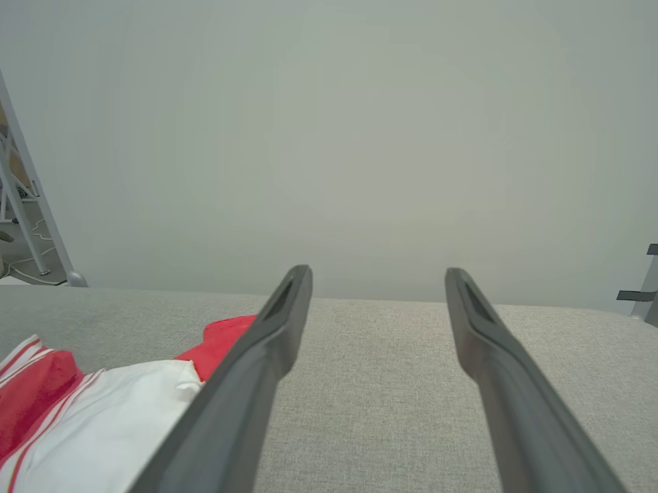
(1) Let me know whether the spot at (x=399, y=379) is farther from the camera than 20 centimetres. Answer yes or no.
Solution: Yes
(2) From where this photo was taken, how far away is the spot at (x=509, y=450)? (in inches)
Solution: The spot at (x=509, y=450) sits about 2.3 inches away.
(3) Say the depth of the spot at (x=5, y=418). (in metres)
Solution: About 0.238 metres from the camera.
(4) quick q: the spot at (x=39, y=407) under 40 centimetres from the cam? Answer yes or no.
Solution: Yes
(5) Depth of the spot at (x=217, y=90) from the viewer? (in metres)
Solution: 0.558 metres.
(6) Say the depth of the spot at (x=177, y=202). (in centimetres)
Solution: About 66.4 centimetres from the camera.
